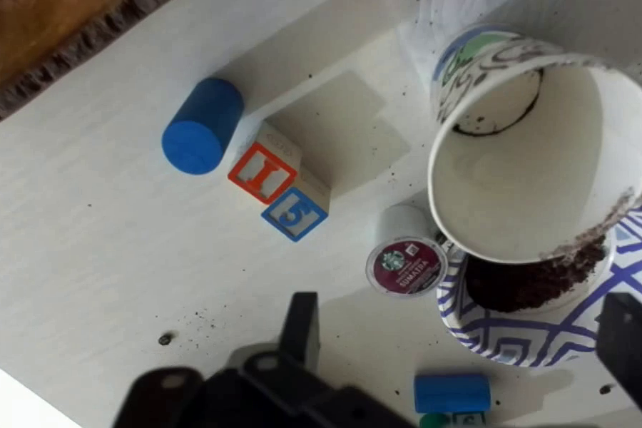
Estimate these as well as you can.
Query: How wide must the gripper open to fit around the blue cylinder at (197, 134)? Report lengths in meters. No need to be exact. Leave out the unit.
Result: 0.03
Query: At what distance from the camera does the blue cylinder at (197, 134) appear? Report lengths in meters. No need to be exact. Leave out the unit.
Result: 0.24
